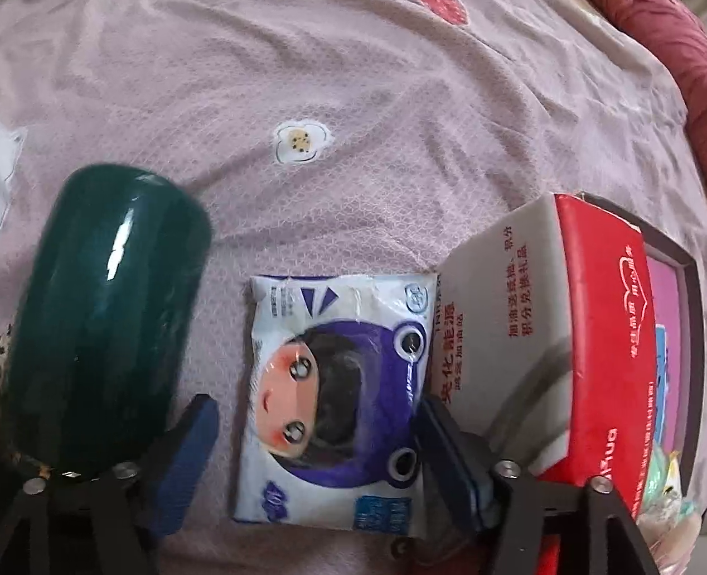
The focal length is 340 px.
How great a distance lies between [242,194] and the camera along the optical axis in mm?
146

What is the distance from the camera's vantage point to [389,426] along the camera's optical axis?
4.44 inches

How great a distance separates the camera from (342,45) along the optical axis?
0.592 ft

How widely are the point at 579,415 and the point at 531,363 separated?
2.1 centimetres

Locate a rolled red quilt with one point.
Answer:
(706,72)

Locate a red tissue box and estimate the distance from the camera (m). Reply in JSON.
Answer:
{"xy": [598, 350], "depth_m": 0.075}

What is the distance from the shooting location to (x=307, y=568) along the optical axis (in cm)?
11.9

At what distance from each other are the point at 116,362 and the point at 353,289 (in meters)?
0.083

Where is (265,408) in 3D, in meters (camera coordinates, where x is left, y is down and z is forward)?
(0.032, 0.044, 0.117)

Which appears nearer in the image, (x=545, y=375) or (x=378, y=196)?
(x=545, y=375)

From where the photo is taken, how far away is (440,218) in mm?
174

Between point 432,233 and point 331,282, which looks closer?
point 331,282

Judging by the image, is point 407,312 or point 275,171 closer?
point 407,312

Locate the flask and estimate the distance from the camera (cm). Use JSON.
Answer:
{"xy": [103, 317], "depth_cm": 7.6}

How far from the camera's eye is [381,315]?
12.1cm

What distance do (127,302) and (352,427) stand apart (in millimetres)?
84

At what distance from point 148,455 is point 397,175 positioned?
16.3 cm

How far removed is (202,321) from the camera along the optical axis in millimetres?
133

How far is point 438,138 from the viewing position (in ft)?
0.596

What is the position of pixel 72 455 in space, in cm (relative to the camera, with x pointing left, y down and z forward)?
(7.8, 4.6, 6.3)
